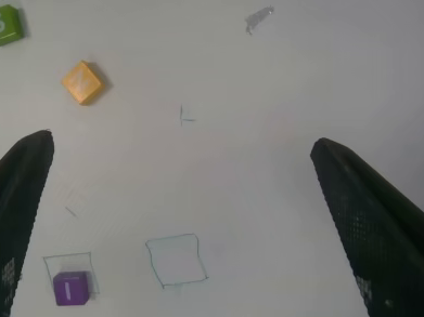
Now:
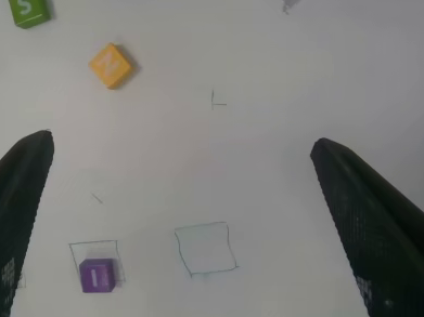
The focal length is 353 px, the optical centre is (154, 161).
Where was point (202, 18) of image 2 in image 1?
[170, 37]
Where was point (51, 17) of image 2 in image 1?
[24, 36]
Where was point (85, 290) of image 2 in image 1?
[59, 303]
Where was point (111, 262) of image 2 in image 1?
[84, 275]
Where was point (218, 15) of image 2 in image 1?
[185, 34]
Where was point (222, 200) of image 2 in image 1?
[192, 212]
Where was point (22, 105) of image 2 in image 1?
out of view
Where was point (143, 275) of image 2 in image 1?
[117, 287]
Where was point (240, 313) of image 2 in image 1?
out of view
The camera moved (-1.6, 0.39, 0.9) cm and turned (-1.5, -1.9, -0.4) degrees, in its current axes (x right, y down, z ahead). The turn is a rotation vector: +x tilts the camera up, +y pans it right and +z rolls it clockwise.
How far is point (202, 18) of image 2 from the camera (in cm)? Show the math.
In image 1: (170, 37)
Lens distortion: small
Without the rotation = (170, 37) rotated by (1.5, 1.9, 0.4) degrees = (183, 26)
Shift in x = 183 − 202 = -19 px
Pixels from centre = 183 − 154 = 29 px
Depth = (focal length × move right − pixels from centre × move ahead) / shift = (353 × (-1.6) − 29 × 0.9) / (-19) = (-564.8 − 26.1) / (-19) = -590.9 / (-19) = 31.1 cm
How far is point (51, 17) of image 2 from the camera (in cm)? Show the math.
In image 1: (24, 36)
Lens distortion: small
Without the rotation = (24, 36) rotated by (1.5, 1.9, 0.4) degrees = (37, 26)
Shift in x = 37 − 51 = -14 px
Pixels from centre = 37 − 154 = -117 px
Depth = (focal length × move right − pixels from centre × move ahead) / shift = (353 × (-1.6) − (-117) × 0.9) / (-14) = (-564.8 − (-105.3)) / (-14) = -459.5 / (-14) = 32.8 cm
